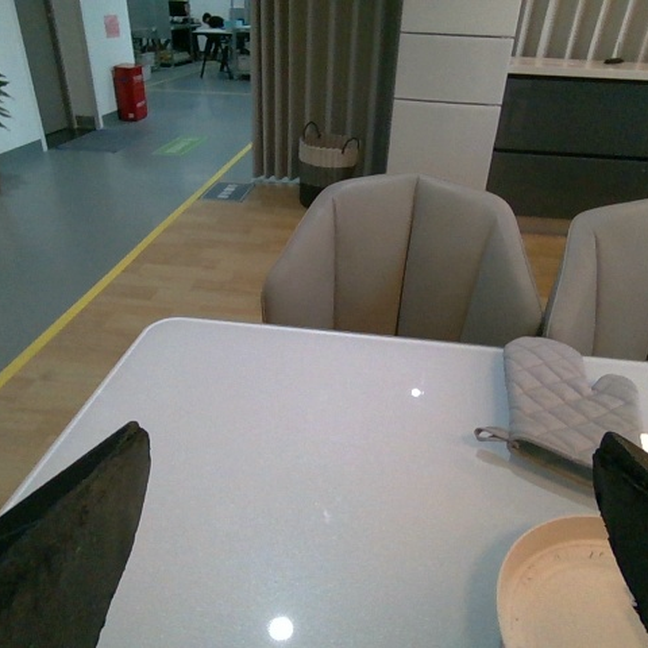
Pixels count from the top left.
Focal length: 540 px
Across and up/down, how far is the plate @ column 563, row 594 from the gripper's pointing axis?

The in-plane displacement from the gripper axis to the plate @ column 563, row 594 amounts to 191 mm right and 335 mm down.

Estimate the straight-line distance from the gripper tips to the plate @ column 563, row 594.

The straight-line distance between the gripper tips and the plate @ column 563, row 594 is 432 mm.

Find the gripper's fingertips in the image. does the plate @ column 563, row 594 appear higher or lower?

The plate @ column 563, row 594 is lower in the image.

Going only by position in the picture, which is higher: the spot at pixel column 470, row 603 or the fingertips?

The fingertips are higher in the picture.

